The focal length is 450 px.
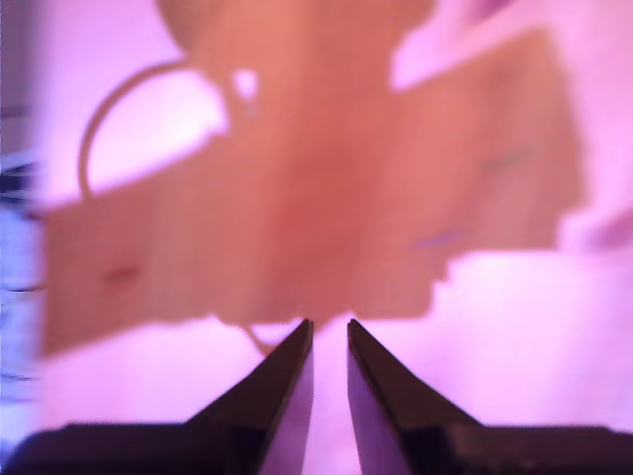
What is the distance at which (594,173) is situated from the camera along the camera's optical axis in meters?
0.177

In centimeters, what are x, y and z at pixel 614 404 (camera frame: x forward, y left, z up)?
(20.7, -13.5, -7.6)

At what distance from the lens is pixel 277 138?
0.546 ft

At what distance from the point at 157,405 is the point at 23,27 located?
0.151 metres

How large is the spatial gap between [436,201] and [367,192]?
0.091ft

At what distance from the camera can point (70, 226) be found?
0.170 metres

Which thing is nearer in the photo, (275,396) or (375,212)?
(275,396)

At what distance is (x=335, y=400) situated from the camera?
0.197 metres

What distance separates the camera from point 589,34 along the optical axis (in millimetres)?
163

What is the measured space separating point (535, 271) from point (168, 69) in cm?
16.3

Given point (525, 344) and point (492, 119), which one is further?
point (525, 344)

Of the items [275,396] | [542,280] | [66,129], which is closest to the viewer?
[275,396]

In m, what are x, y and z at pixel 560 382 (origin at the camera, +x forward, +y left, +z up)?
(0.202, -0.106, -0.064)

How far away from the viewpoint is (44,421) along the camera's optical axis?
191mm

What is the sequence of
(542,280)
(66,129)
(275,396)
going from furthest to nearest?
(542,280)
(66,129)
(275,396)

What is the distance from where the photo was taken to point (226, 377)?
19.1 centimetres

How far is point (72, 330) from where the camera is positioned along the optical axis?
0.595 ft

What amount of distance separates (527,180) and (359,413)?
118 millimetres

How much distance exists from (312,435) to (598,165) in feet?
0.539

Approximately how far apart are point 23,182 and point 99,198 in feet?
0.089

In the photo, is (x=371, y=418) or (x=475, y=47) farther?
(x=475, y=47)

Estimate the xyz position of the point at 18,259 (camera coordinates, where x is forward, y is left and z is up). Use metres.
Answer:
(0.171, 0.116, -0.007)

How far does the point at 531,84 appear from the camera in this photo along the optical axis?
0.546 feet
